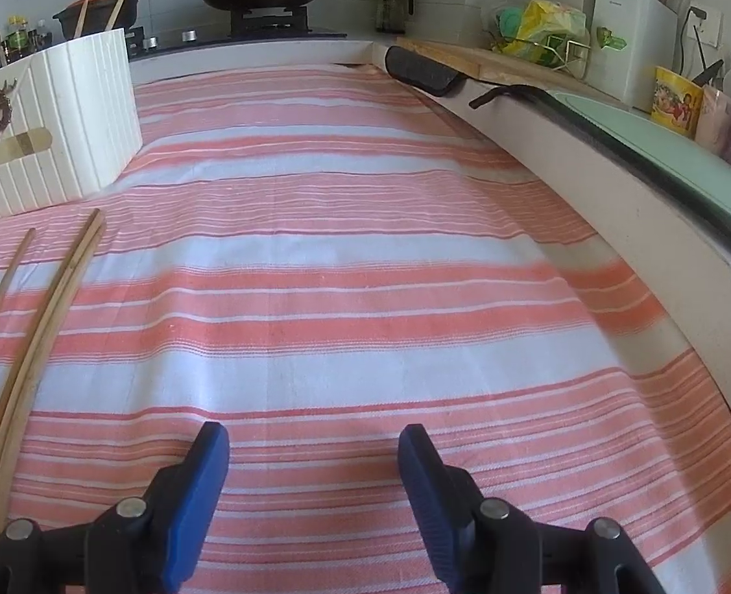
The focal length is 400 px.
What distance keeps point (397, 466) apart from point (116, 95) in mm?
330

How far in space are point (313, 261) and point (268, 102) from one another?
1.035 ft

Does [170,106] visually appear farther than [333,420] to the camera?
Yes

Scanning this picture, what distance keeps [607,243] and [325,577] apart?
245 mm

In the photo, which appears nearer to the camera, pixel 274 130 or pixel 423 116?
pixel 274 130

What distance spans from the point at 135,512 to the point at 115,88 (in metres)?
0.322

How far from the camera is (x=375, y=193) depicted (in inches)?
9.90

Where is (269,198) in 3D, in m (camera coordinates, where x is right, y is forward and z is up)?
(-0.058, 0.238, 0.062)

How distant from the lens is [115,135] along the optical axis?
253mm

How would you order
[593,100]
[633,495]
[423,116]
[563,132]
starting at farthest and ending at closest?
[423,116] → [593,100] → [563,132] → [633,495]

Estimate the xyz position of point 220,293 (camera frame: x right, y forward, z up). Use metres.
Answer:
(-0.065, 0.171, 0.002)

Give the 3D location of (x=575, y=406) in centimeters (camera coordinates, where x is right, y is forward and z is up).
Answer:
(8.5, 13.8, -4.1)

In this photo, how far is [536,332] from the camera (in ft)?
0.550

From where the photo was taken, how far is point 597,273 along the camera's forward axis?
213mm

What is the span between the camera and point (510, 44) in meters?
0.645

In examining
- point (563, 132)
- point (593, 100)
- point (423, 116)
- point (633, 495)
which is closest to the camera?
point (633, 495)

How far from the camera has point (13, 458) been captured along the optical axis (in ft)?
0.308

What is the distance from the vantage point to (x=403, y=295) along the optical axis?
18.0 cm

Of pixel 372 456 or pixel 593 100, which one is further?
pixel 593 100

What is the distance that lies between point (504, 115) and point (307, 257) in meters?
0.235

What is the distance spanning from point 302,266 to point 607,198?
19.1cm

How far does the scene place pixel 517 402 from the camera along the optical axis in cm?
14.0

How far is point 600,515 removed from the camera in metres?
0.104
